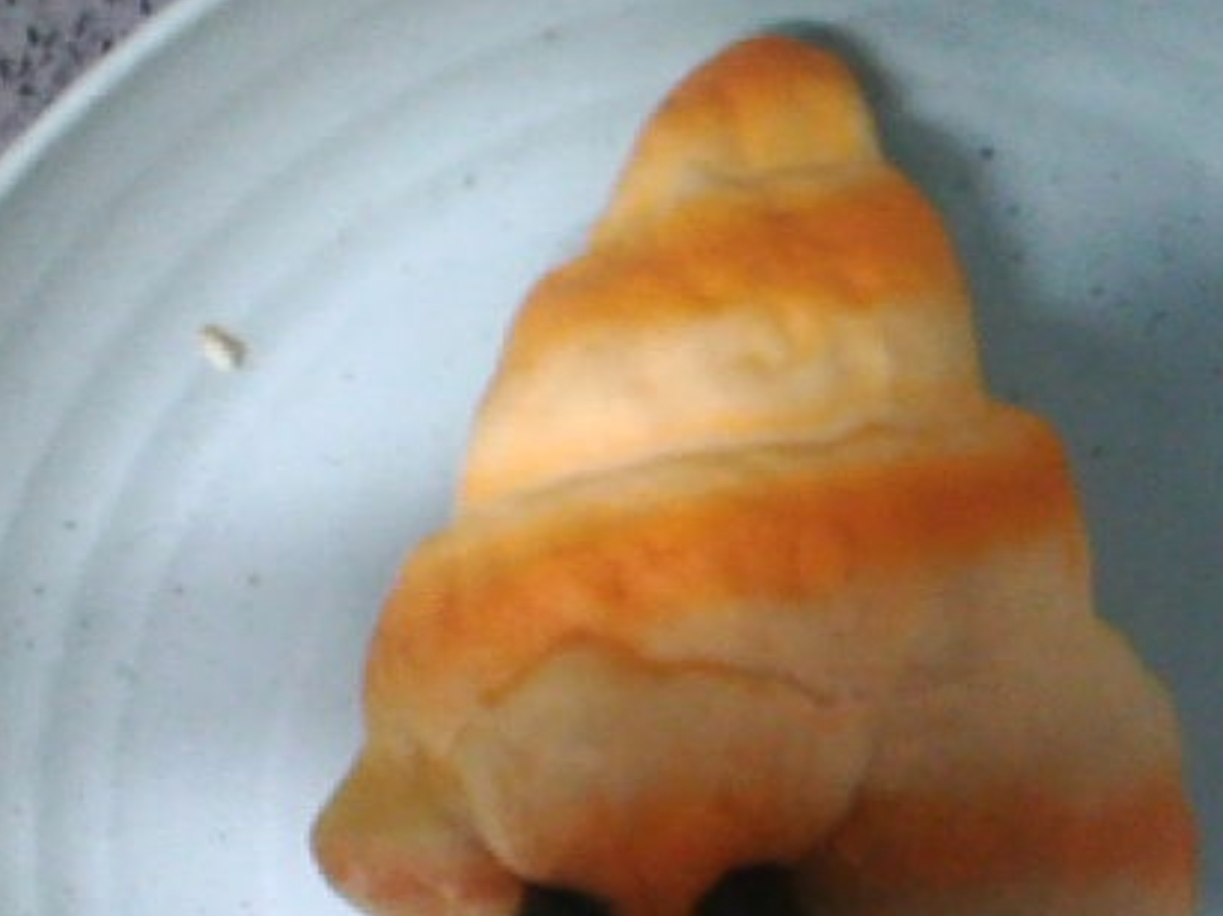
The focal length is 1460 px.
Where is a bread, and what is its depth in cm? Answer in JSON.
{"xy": [748, 605], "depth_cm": 12.2}
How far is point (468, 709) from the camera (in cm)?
12.5
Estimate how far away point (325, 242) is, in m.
0.14
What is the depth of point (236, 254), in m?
0.14
